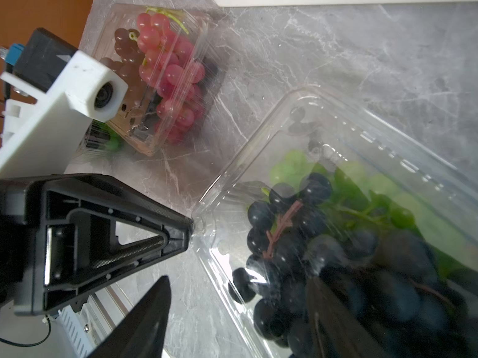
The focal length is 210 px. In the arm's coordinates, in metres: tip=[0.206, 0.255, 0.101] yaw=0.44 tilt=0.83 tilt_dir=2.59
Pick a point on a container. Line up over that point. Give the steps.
Container: pixel (432, 279)
Spot straight below the gripper: (268, 271)
Offset right in the image ≈ 0.075 m
Offset up in the image ≈ 0.006 m (as if seen from straight overhead; perspective puts the point's pixel below the landing spot)
Image right, in the arm's axes = (cos(yaw), sin(yaw)) = (cos(0.44), sin(0.44)) = (0.905, 0.426)
Image up, in the arm's axes = (-sin(yaw), cos(yaw)) = (-0.426, 0.905)
Move = offset right × image right + offset up × image up = 0.075 × (0.905, 0.426) + 0.006 × (-0.426, 0.905) = (0.065, 0.037) m
New position = tip + move = (0.206, 0.255) + (0.065, 0.037) = (0.271, 0.292) m
Distance to move = √(0.065² + 0.037²) = 0.075 m
Already lined up (within 0.02 m)? 0.075 ≥ 0.02, so no
